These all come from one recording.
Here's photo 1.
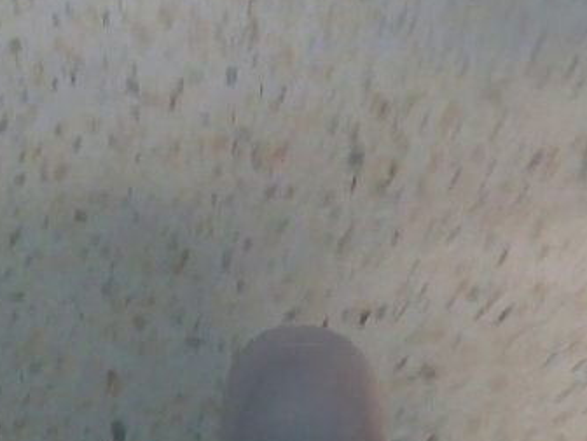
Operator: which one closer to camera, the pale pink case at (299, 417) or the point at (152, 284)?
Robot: The pale pink case at (299, 417)
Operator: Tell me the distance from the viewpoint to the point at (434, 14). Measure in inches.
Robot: 7.0 inches
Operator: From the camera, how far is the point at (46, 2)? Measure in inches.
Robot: 7.5 inches
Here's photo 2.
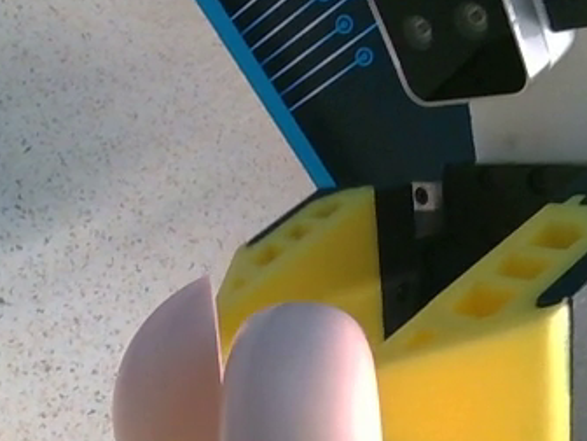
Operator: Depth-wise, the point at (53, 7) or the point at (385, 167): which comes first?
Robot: The point at (53, 7)
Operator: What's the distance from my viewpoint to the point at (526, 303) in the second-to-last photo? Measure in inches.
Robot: 6.0 inches
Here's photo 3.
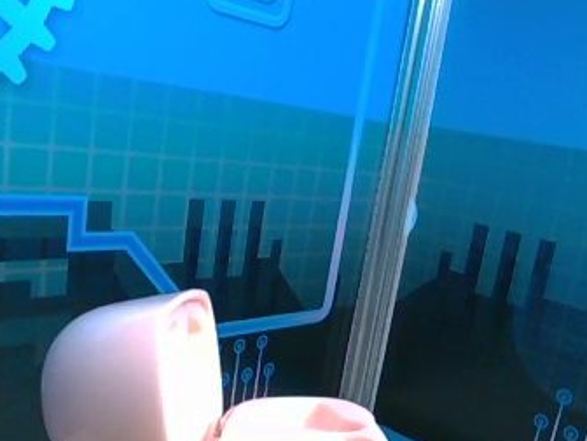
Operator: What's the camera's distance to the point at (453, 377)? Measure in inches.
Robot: 34.1 inches
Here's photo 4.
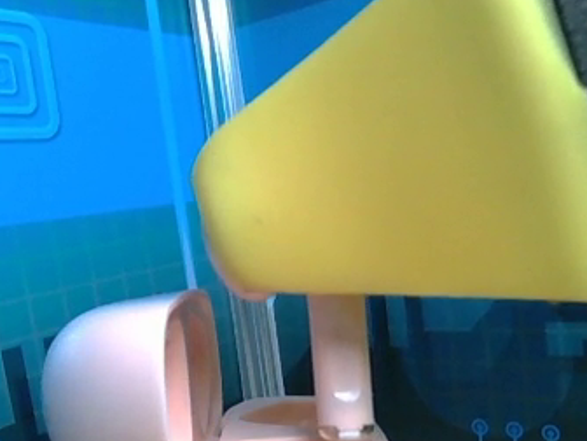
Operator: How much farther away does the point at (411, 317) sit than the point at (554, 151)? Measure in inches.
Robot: 26.9 inches
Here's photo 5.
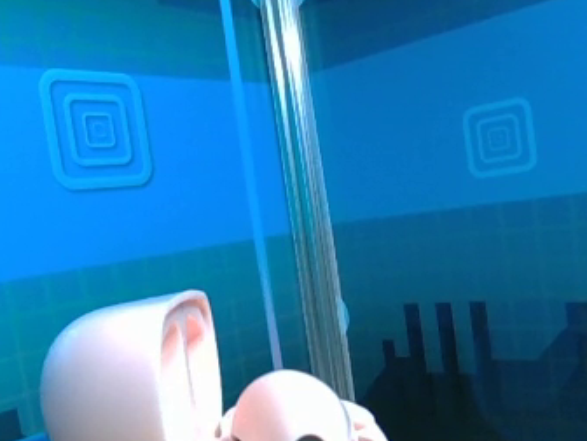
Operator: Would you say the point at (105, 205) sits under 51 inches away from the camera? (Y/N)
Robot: Y
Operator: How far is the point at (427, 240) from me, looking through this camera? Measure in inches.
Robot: 31.2 inches
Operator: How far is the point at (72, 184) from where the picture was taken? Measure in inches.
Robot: 25.9 inches
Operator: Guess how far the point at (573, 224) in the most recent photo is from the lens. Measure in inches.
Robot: 26.9 inches
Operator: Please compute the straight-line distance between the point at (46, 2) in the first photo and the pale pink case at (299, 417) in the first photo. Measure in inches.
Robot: 6.2 inches
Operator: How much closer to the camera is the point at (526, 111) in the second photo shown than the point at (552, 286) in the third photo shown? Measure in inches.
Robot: 23.4 inches
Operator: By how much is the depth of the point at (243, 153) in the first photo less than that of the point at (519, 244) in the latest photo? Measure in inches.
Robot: 21.6 inches
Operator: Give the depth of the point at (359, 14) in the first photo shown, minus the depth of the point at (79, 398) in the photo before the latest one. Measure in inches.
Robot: 4.4 inches
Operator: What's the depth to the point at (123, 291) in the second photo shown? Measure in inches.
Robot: 15.2 inches
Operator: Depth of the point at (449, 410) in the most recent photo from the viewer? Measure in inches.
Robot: 31.2 inches
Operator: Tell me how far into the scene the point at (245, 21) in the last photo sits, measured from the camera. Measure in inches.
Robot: 33.9 inches
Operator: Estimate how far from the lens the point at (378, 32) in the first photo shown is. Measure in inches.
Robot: 7.0 inches
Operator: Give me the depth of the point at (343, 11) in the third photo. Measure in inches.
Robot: 31.2 inches
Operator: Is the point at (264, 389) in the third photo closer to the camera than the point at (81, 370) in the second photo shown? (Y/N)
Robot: N
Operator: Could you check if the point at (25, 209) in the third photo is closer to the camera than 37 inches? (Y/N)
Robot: Y
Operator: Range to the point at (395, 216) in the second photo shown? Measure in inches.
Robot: 7.8 inches
